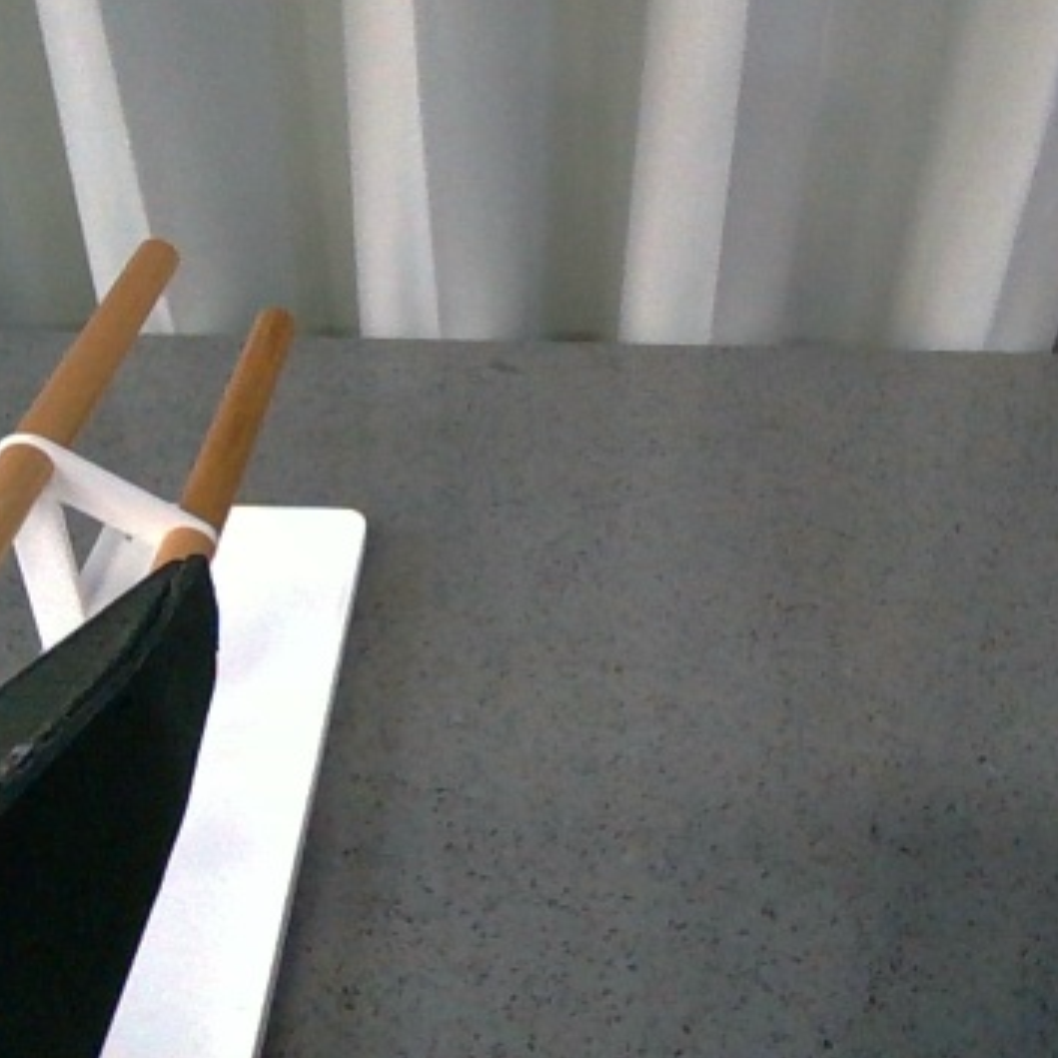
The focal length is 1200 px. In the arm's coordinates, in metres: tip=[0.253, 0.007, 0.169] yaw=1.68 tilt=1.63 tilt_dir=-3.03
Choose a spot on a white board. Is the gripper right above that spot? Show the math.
White board: pixel (268, 762)
Going straight down, the gripper lands: below the image
Offset right in the image ≈ -0.109 m
Offset up in the image ≈ 0.220 m
Image right, in the arm's axes = (cos(yaw), sin(yaw)) = (cos(1.68), sin(1.68)) = (-0.109, 0.994)
Image up, in the arm's axes = (-sin(yaw), cos(yaw)) = (-0.994, -0.109)
Move = offset right × image right + offset up × image up = -0.109 × (-0.109, 0.994) + 0.220 × (-0.994, -0.109) = (-0.207, -0.132) m
Target = tip + move = (0.253, 0.007) + (-0.207, -0.132) = (0.046, -0.125) m
Distance to move = √((-0.207)² + (-0.132)²) = 0.246 m
Lined up (within 0.02 m)? 0.246 ≥ 0.02, so no
